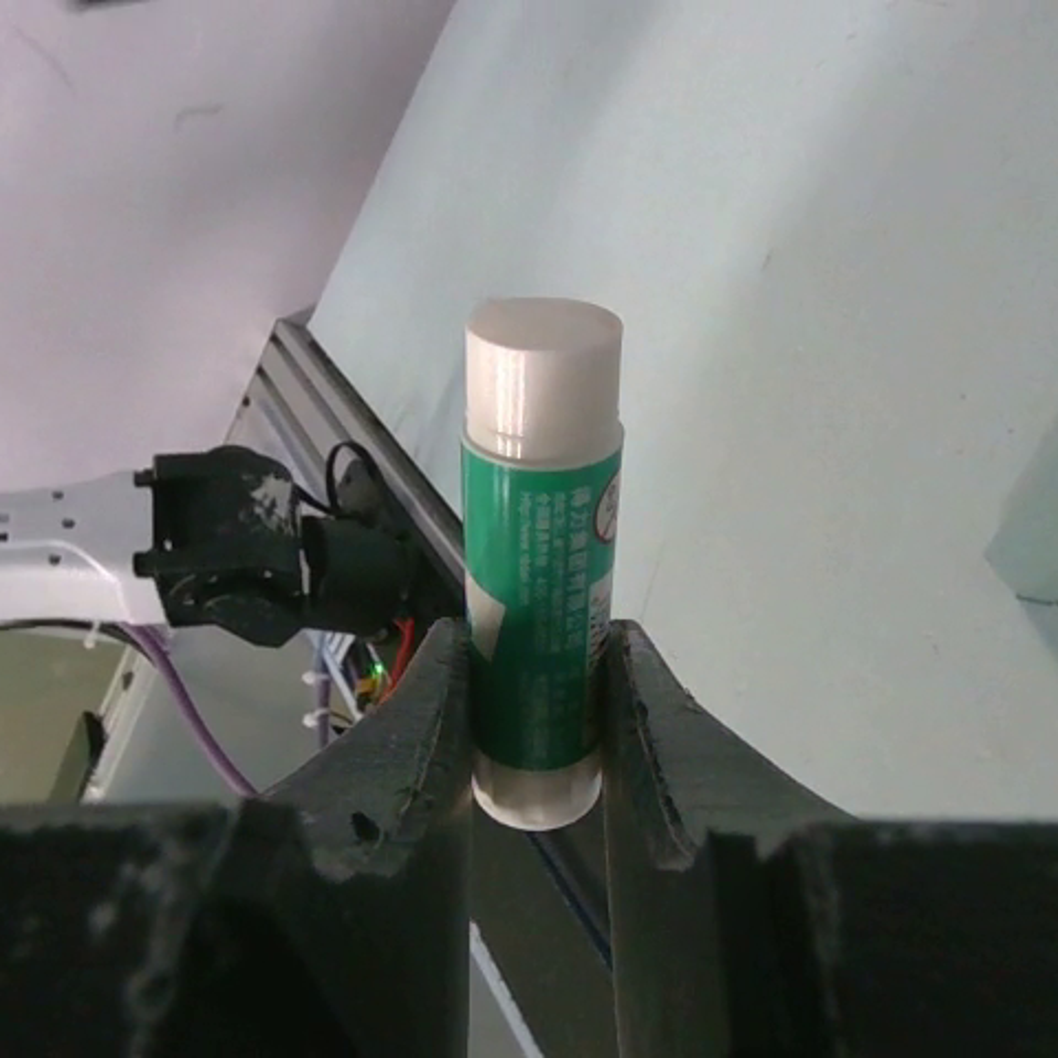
Do you know how wide the glue stick is? Answer: Approximately 0.7 inches
